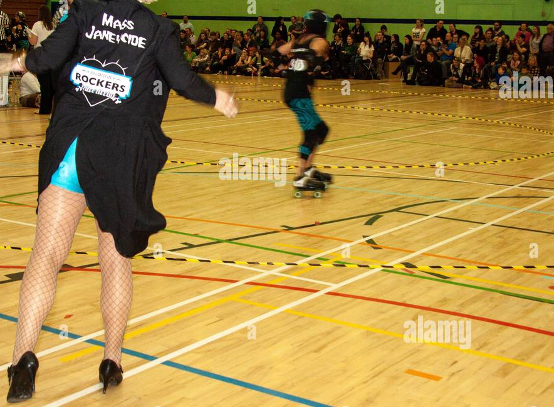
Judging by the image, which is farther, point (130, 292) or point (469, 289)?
point (469, 289)

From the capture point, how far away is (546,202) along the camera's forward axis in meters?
7.43

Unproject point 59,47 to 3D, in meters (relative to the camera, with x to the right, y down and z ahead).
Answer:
(-0.78, -0.56, 2.87)

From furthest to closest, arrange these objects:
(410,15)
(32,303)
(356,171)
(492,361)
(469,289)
(410,15)
(356,171)
(469,289)
(492,361)
(32,303)

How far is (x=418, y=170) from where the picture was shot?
8.94 m

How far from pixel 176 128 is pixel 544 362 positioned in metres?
9.05

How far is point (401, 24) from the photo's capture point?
2460cm

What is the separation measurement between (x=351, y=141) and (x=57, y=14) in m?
4.25

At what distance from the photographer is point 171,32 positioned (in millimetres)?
2986

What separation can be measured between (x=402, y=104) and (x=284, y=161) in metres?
7.84

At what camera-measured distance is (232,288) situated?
15.3 ft

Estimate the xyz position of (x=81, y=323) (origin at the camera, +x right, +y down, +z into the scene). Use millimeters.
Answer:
(-978, 601, 4015)

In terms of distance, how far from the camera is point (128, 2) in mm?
2953

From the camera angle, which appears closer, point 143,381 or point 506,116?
point 143,381

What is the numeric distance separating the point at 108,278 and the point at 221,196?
4.19 m

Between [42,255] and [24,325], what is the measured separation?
28 centimetres

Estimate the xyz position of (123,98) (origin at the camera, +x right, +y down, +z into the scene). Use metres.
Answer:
(-0.56, -0.38, 2.91)

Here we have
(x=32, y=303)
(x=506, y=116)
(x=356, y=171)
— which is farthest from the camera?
(x=506, y=116)

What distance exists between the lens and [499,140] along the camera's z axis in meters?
11.5

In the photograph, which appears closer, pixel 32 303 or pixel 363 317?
pixel 32 303

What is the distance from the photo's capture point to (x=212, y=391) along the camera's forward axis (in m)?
3.31

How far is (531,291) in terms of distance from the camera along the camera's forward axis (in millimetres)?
4820

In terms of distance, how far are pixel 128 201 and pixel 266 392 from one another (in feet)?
3.33
